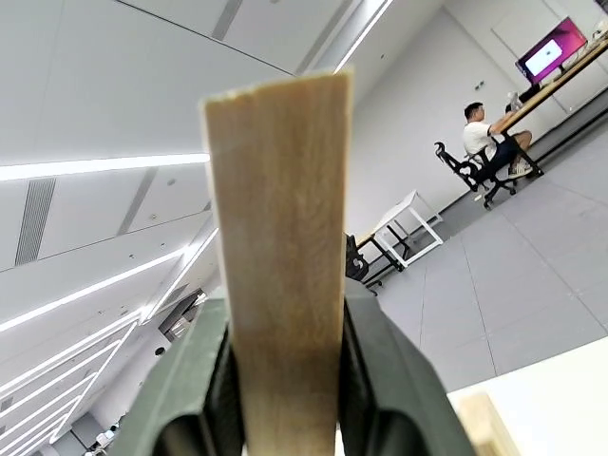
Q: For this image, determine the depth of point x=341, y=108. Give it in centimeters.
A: 4.8 centimeters.
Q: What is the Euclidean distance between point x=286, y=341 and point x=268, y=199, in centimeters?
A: 3.1 centimeters.
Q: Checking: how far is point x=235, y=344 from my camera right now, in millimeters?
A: 65 millimeters.
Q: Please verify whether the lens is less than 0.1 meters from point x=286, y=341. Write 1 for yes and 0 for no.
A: 1
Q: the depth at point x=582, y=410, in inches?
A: 13.2 inches.
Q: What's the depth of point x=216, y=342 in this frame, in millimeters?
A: 67 millimeters.
